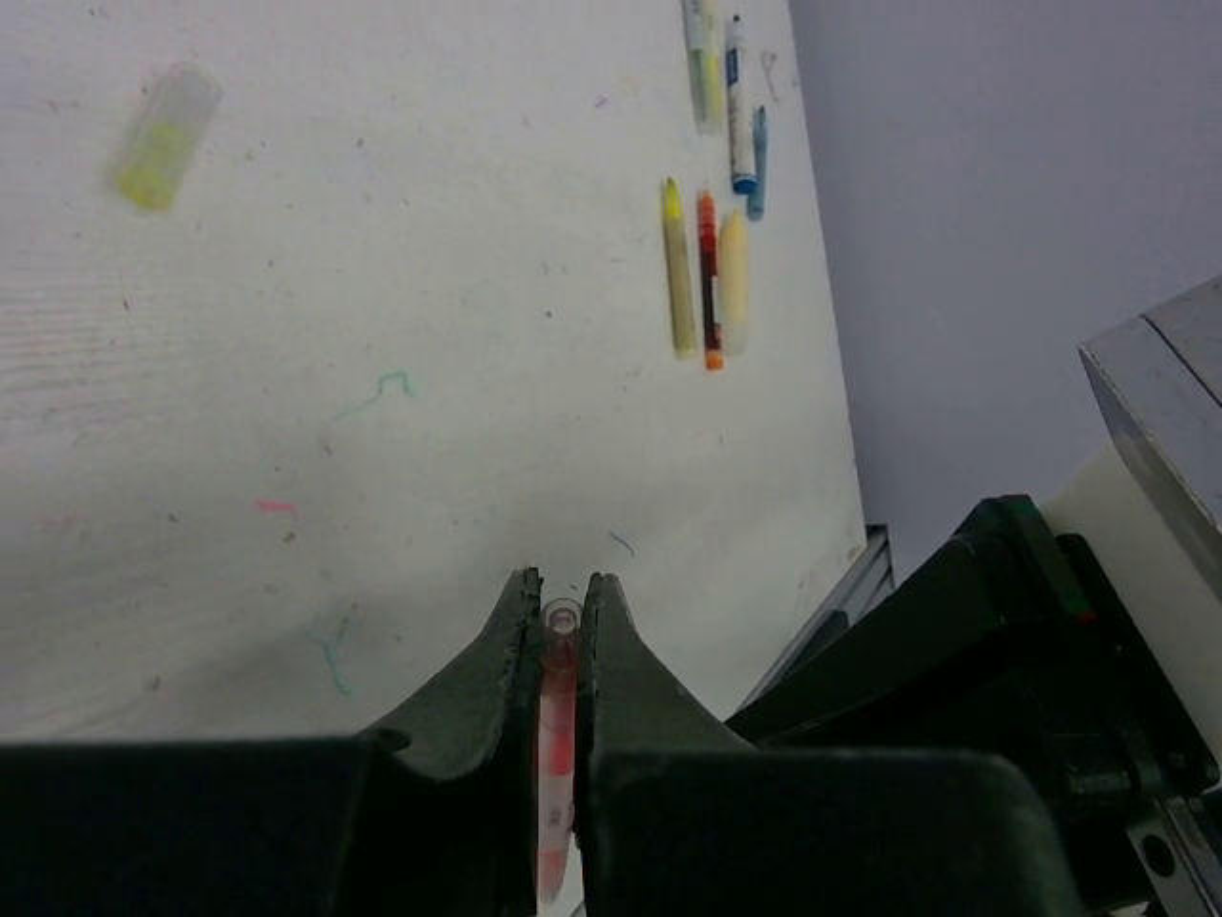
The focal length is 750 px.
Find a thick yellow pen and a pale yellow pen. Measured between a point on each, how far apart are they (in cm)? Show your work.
Thick yellow pen: at (673, 205), depth ≈ 43.2 cm
Pale yellow pen: at (732, 268), depth ≈ 48.4 cm
Gap across the image ≈ 4.8 cm
Depth gap = 48.4 - 43.2 = 5.2 cm
Distance = √(gap across the image² + depth gap²) = √(4.8² + 5.2²) = 7.1 cm
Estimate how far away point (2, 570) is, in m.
0.158
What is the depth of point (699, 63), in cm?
48.5
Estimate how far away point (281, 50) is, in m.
0.226
